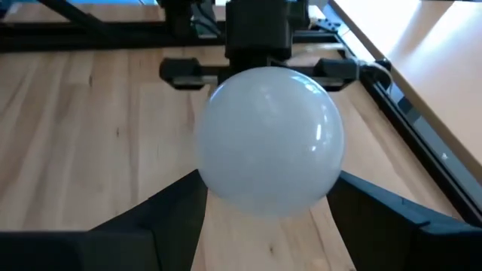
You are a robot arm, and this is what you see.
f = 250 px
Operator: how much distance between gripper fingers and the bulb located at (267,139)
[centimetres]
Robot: Approximately 3.2 cm
